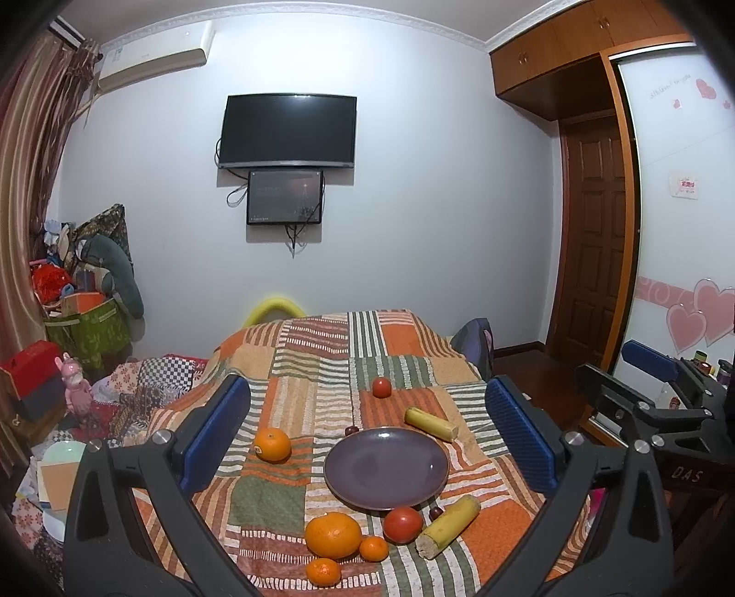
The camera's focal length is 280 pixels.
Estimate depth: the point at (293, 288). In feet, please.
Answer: 5.0 ft
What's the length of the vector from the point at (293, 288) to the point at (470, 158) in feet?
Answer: 4.5 ft
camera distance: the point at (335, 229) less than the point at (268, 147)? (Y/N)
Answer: N
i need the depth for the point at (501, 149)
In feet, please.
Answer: 5.4 ft
